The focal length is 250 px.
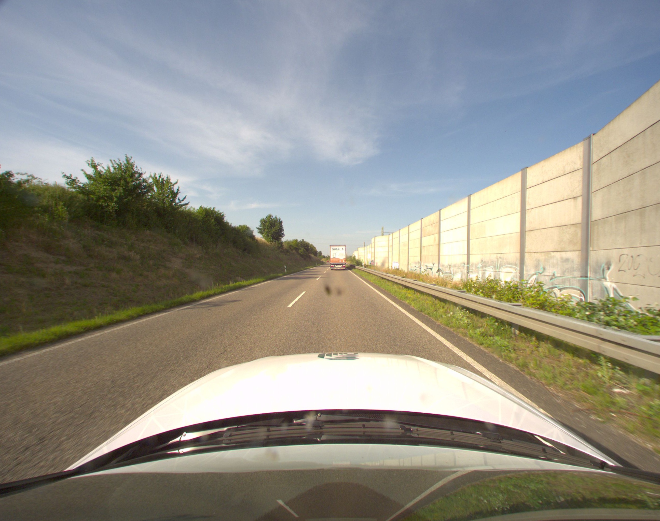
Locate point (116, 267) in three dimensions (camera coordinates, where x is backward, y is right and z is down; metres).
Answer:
(-11.87, -10.46, 0.41)

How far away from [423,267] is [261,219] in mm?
41297

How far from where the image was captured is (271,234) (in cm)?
5554

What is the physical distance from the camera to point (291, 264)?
52.8 meters

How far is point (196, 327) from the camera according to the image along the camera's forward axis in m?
5.90

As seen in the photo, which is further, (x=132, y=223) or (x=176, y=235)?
(x=176, y=235)

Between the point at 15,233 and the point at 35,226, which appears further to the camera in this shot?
the point at 35,226

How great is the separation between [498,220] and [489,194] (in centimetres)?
190

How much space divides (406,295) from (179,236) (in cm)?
1980

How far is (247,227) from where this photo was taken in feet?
125

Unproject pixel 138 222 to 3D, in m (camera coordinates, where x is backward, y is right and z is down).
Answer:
(-17.84, -14.16, -2.58)

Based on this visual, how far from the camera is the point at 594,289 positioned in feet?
27.4

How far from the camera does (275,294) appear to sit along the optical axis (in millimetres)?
11881

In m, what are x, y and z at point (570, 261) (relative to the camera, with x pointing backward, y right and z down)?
(-9.51, 9.07, 0.10)

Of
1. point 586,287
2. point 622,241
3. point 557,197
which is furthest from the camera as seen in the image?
point 557,197

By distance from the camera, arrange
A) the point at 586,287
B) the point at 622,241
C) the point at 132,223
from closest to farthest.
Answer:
the point at 622,241 < the point at 586,287 < the point at 132,223

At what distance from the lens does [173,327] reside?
592 cm

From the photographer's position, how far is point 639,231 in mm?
6514

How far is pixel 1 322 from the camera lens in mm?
6291

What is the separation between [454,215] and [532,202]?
7.81m

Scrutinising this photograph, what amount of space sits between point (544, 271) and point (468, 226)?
685 centimetres

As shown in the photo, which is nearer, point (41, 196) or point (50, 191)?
point (41, 196)

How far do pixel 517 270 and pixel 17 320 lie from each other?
60.7 ft
